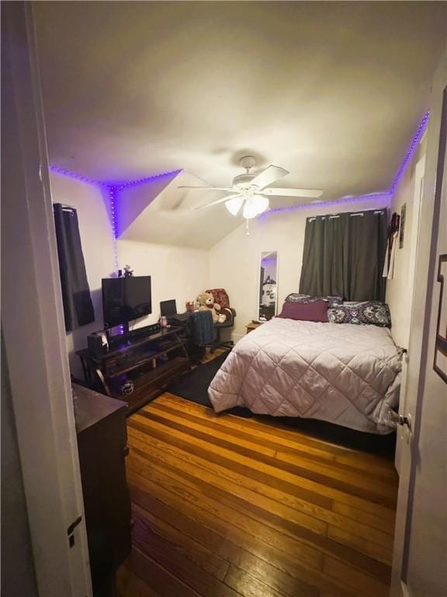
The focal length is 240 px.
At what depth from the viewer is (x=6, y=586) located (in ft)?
1.64

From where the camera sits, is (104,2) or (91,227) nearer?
(104,2)

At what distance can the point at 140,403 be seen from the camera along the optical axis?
8.08 ft

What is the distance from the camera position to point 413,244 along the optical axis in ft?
5.84

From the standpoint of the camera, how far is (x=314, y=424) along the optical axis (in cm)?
209

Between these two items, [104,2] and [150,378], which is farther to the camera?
[150,378]

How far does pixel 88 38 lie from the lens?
3.20ft

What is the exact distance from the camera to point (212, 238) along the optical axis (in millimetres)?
4156

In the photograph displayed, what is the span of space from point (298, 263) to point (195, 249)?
1760 mm

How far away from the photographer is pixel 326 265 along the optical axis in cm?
358

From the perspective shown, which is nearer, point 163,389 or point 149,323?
point 163,389

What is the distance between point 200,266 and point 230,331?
1341 mm

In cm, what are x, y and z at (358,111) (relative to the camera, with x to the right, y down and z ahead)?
(83, -114, 147)

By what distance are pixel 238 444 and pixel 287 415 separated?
0.50 m

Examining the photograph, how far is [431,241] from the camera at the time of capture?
0.71 meters

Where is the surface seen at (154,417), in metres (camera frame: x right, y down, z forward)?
(-0.67, 1.16, 2.35)

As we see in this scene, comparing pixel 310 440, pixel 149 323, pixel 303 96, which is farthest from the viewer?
pixel 149 323

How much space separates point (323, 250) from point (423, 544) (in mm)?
3388

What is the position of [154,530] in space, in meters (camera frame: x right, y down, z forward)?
(-0.38, 1.29, 1.33)

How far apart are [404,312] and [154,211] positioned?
2595 millimetres

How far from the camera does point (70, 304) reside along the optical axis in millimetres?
2266

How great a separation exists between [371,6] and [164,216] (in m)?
2.36

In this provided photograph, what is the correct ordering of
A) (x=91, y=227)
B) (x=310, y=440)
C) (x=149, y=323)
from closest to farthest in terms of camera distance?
(x=310, y=440) → (x=91, y=227) → (x=149, y=323)
